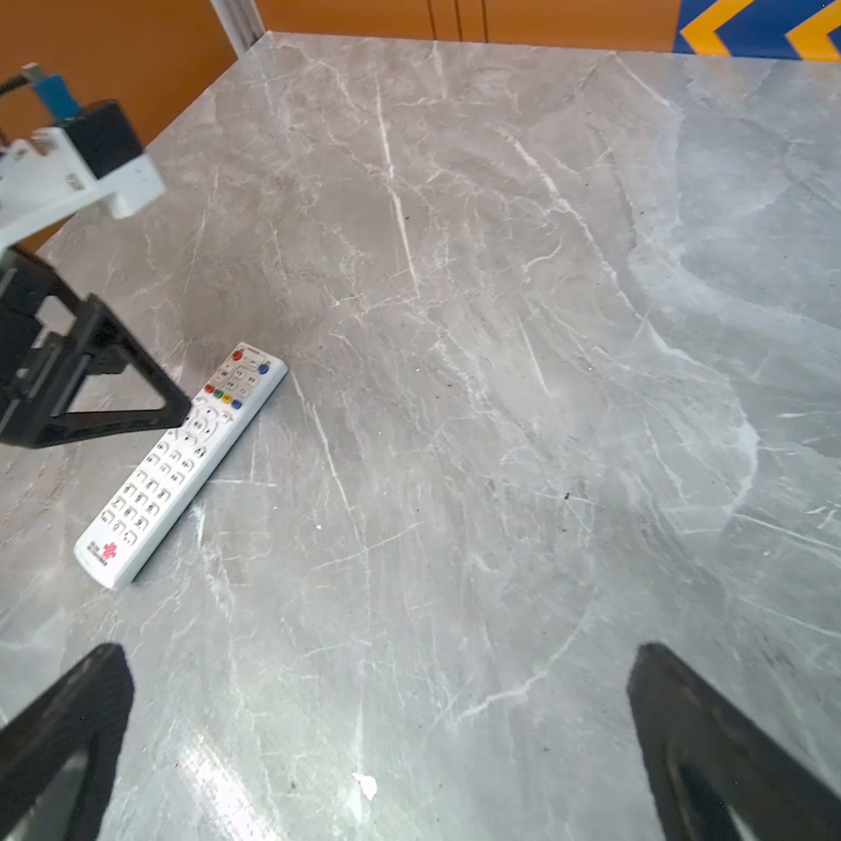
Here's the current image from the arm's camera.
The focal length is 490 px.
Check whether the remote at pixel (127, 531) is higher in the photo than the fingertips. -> Yes.
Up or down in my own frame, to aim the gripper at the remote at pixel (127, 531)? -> It's down.
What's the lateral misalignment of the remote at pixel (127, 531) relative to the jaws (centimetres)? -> That's 17.0 cm left.
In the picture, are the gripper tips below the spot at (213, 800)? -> No.
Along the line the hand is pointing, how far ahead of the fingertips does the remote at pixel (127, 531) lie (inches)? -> About 7.6 in along the axis.
